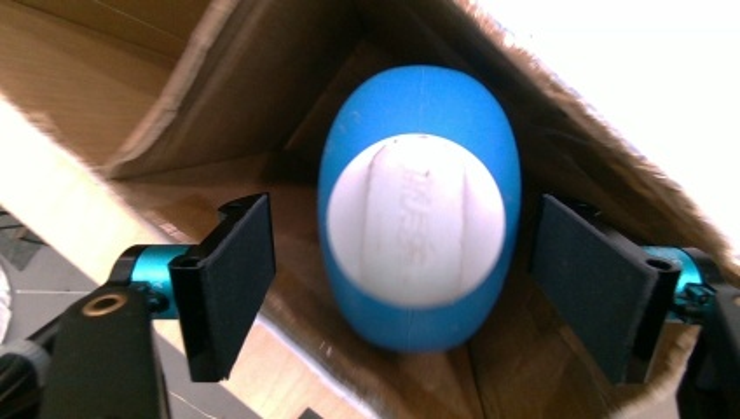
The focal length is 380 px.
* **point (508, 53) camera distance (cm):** 9.0
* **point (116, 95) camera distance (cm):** 14.9
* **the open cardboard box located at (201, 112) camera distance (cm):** 11.8
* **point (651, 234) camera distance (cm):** 11.9
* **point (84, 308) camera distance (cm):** 6.1
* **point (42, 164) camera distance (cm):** 32.0
